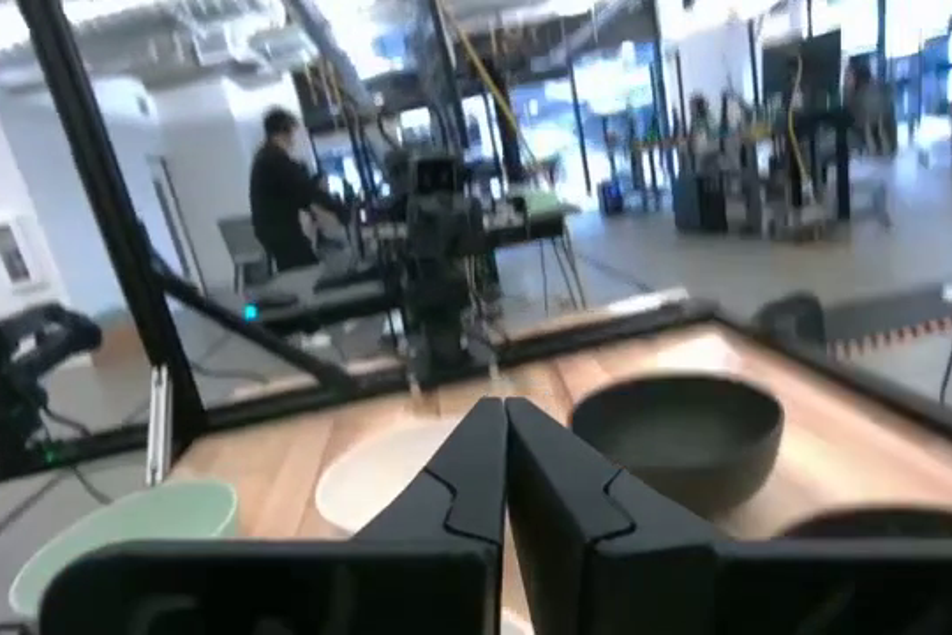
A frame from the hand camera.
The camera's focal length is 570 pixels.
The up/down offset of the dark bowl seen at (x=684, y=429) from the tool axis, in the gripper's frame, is 19.1 cm down.
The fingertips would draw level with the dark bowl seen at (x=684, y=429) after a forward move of 31.2 cm.
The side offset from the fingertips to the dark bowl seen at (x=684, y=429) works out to 17.6 cm to the right.
